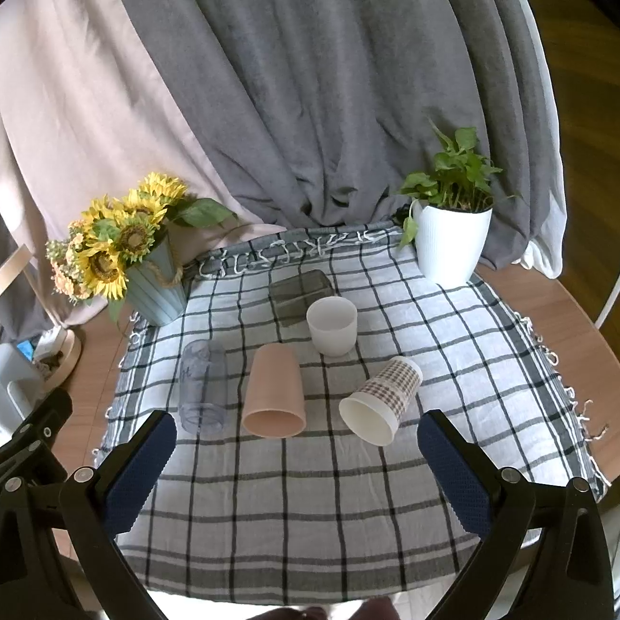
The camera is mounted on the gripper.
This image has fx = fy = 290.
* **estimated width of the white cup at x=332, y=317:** 63 millimeters.
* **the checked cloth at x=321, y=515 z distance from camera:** 270 millimeters.
